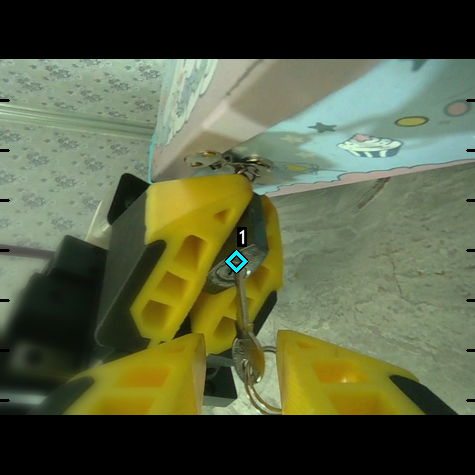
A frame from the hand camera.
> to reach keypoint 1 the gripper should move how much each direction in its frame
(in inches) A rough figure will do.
Left by 0 inches / up by 1 inch / forward by 1 inch
